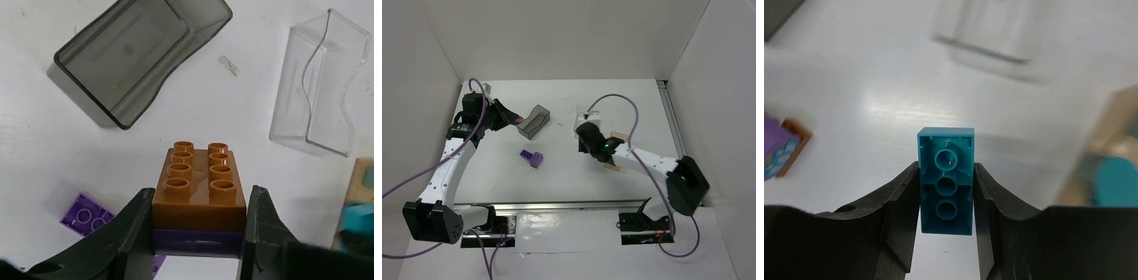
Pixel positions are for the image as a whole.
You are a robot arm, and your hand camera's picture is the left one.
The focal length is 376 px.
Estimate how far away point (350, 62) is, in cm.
54.5
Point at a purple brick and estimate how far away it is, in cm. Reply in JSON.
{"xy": [198, 242], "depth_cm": 13.2}
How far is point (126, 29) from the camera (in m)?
0.369
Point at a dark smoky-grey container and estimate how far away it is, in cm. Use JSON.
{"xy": [144, 40], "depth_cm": 37.9}
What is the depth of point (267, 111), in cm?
46.6
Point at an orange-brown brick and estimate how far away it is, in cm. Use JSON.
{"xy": [198, 178], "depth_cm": 15.0}
